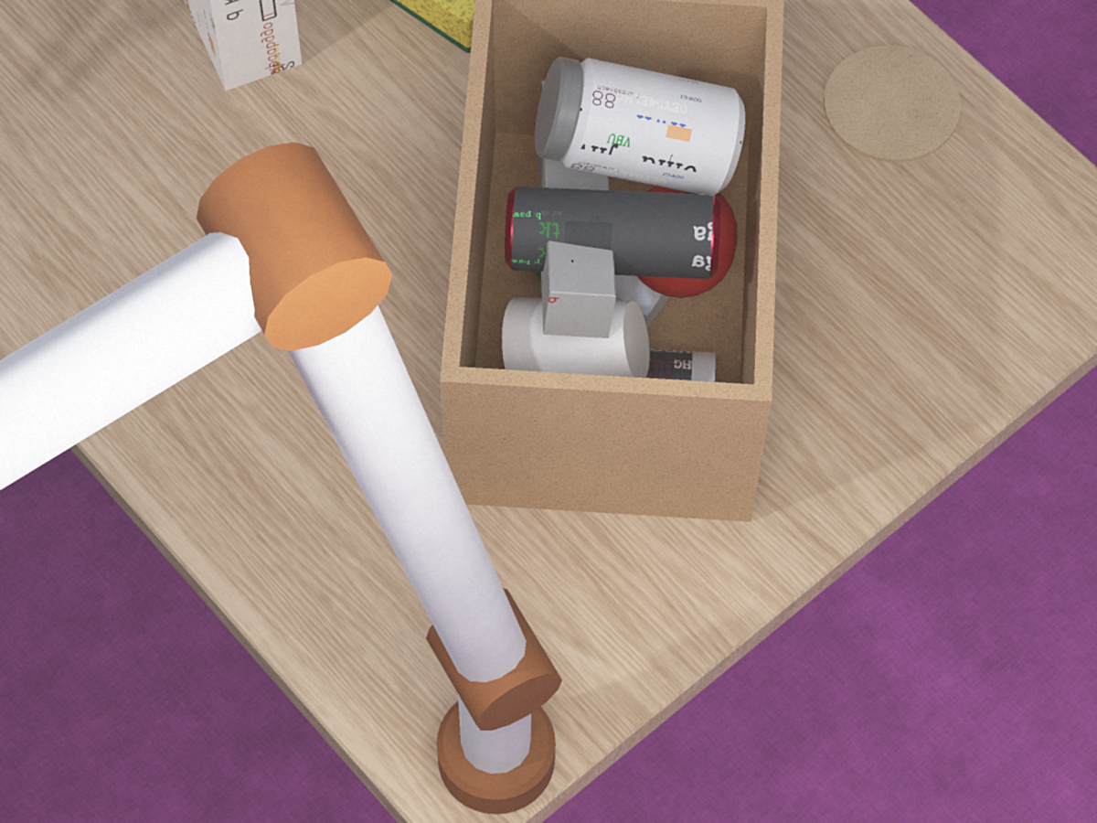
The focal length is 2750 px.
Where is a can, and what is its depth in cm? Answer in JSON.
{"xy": [617, 227], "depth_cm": 171.1}
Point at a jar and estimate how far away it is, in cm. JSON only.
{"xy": [640, 125], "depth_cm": 171.6}
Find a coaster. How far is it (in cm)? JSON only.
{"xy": [891, 103], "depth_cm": 195.0}
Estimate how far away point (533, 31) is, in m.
1.83
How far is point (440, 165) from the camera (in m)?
1.93
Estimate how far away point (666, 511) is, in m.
1.80
